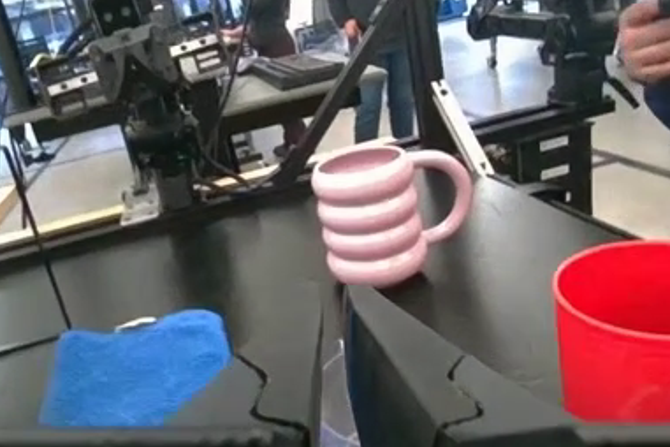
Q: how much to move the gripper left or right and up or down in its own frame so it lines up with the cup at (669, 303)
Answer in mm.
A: 187 mm right, 85 mm down
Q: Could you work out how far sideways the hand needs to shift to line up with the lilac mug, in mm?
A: 66 mm right
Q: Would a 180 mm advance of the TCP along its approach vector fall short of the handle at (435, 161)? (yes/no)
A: yes
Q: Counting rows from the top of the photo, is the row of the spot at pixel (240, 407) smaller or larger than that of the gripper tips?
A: larger
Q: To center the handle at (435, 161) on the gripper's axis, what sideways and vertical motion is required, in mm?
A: 121 mm right, 69 mm down
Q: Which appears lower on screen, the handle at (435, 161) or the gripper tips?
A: the gripper tips
